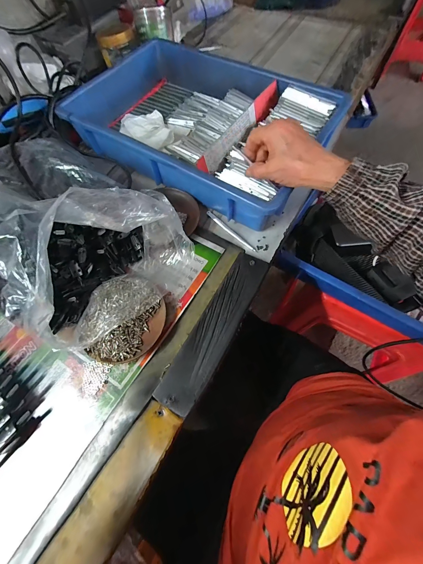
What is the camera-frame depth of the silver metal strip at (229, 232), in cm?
38.8
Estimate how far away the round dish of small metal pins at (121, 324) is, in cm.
31.6
